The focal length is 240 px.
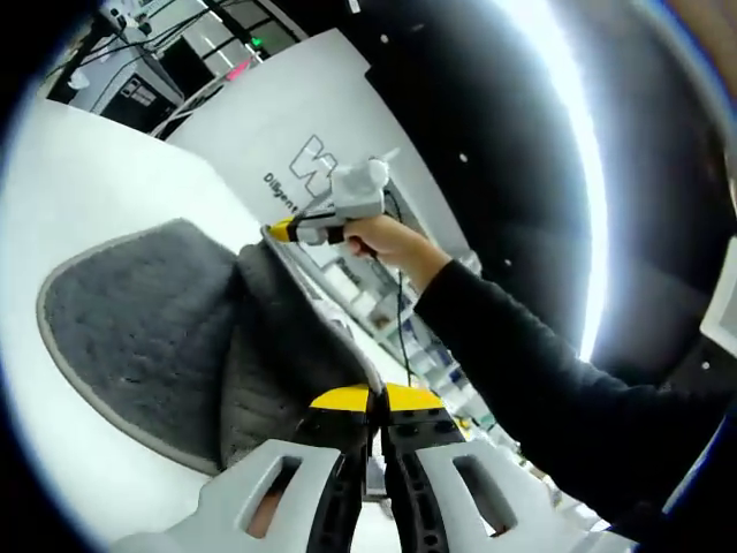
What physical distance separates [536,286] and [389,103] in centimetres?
315.2

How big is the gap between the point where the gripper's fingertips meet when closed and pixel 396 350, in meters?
3.043

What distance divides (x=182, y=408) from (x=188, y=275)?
157mm

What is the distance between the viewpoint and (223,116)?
1.725 m

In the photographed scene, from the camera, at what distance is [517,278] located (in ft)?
10.460

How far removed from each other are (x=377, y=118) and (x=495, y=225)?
6.499 ft

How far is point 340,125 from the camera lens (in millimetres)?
2334

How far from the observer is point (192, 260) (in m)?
0.236

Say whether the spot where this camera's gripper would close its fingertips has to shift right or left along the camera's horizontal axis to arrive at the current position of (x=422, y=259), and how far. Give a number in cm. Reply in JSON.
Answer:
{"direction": "right", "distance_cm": 6.7}

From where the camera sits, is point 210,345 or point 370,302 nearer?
point 210,345

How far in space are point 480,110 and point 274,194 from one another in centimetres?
228.4

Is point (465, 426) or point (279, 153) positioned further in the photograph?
point (279, 153)

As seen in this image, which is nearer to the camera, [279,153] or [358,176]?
[358,176]

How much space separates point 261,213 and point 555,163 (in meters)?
3.015

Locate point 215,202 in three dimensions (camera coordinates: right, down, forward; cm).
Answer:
(-41.5, -19.5, 53.3)

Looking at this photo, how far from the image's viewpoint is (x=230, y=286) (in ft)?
0.915

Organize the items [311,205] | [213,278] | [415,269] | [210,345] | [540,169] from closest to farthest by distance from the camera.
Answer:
1. [210,345]
2. [213,278]
3. [415,269]
4. [540,169]
5. [311,205]

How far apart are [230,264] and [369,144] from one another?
2.691 meters

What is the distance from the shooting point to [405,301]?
10.995 feet

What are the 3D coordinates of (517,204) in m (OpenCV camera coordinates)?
(1.641, -0.807, 2.336)

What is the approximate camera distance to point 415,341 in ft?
10.455

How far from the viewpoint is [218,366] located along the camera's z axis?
16.7cm

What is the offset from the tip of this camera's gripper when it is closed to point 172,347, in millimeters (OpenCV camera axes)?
(-142, 1, 3)

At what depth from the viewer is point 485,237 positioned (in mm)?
3144

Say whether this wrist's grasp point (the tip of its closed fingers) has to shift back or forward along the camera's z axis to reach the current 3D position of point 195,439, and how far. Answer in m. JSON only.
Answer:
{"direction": "back", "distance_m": 0.031}

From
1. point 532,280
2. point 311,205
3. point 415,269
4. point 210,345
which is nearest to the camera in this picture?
point 210,345

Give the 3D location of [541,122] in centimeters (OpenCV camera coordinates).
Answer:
(148.5, -134.2, 143.9)
